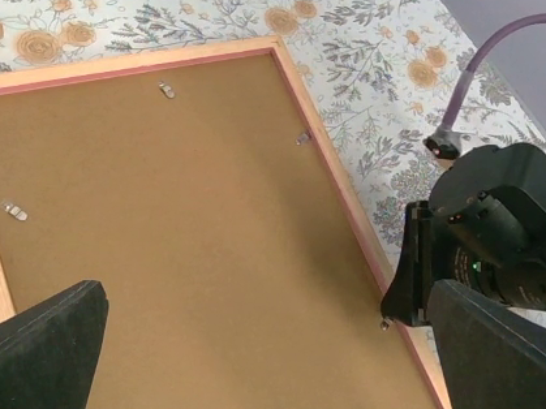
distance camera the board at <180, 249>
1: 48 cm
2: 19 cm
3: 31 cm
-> 1: 48 cm
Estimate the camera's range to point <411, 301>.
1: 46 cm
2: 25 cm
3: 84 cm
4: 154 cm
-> 1: 46 cm
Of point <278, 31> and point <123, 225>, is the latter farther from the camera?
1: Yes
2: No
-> 2: No
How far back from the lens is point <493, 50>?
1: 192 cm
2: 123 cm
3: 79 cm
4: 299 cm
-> 3: 79 cm
